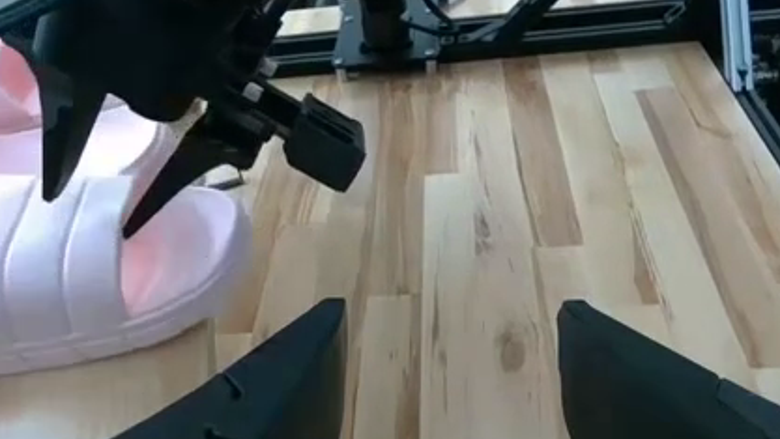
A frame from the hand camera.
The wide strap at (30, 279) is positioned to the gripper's left.
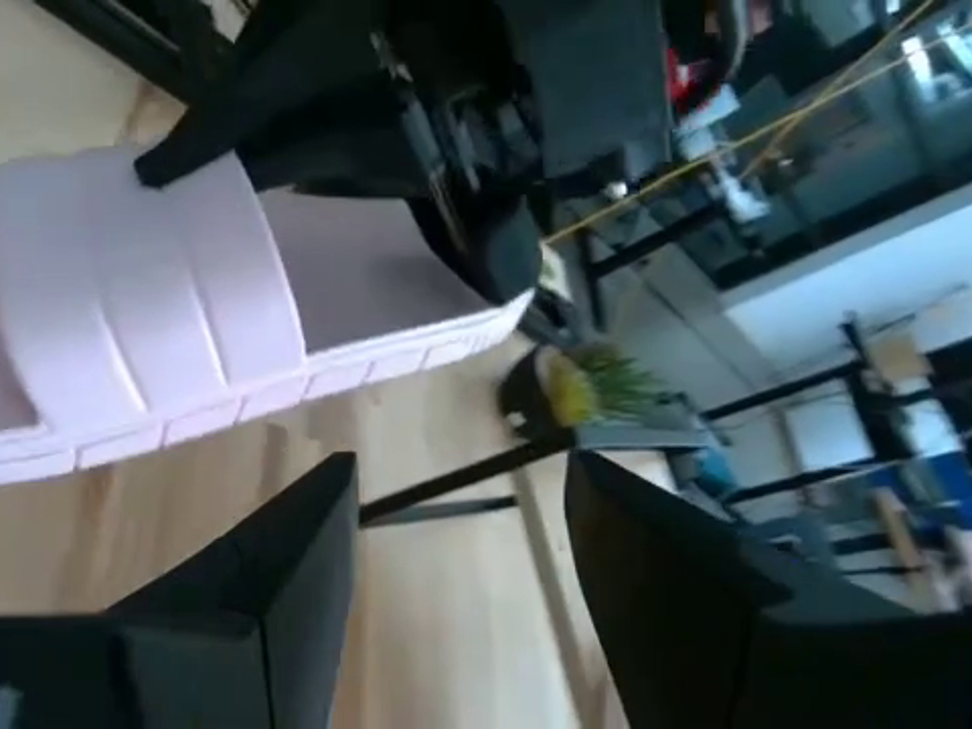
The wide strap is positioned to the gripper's left.
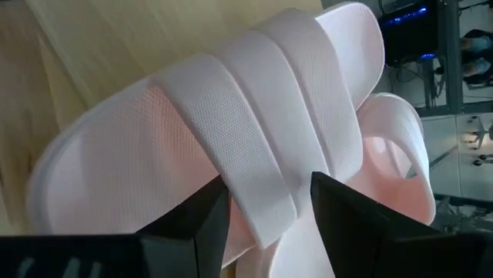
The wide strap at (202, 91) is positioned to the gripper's left.
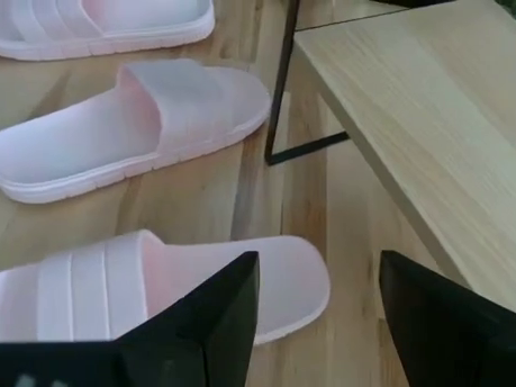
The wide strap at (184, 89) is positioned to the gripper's left.
